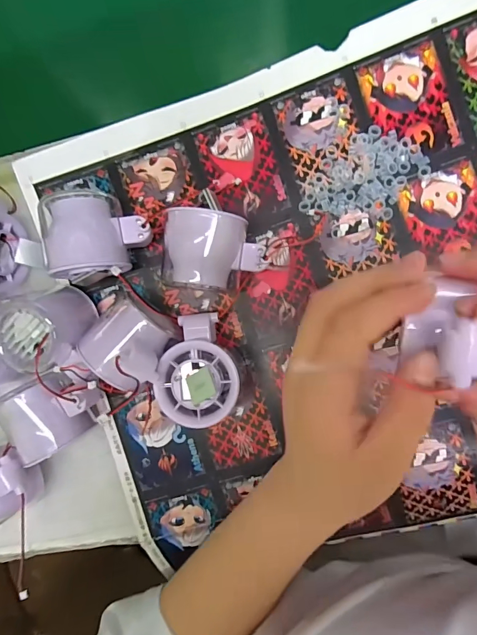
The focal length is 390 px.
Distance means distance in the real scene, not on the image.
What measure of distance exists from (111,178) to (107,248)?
71 millimetres

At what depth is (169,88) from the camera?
1.481m

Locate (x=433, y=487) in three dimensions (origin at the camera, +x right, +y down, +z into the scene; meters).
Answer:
(0.149, 0.130, 0.289)

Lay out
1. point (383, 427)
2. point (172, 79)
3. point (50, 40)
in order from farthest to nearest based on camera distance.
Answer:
point (172, 79), point (50, 40), point (383, 427)

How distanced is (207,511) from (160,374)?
134 millimetres

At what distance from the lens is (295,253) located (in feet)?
1.016

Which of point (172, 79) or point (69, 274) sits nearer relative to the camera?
point (69, 274)

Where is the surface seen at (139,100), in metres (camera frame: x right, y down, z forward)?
(-0.357, -0.788, 1.453)

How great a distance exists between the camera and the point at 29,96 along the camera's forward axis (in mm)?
1181

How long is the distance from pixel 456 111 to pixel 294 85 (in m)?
0.122

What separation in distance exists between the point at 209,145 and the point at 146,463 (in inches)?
10.54

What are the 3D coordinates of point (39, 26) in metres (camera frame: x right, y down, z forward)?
(-0.541, -0.792, 1.106)

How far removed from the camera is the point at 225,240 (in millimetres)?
275

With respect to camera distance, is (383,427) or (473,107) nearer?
(383,427)

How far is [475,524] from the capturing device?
1.139 feet

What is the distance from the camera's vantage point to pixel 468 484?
28.7cm

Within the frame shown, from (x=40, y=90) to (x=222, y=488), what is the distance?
132.7 cm

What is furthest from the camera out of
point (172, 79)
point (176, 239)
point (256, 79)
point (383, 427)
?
point (172, 79)

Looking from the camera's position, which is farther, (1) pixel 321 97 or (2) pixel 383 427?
(1) pixel 321 97

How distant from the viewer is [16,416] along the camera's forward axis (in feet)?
0.960

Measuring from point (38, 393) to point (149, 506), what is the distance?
131mm

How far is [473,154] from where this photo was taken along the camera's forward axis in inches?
11.26

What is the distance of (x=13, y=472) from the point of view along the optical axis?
28.9 centimetres
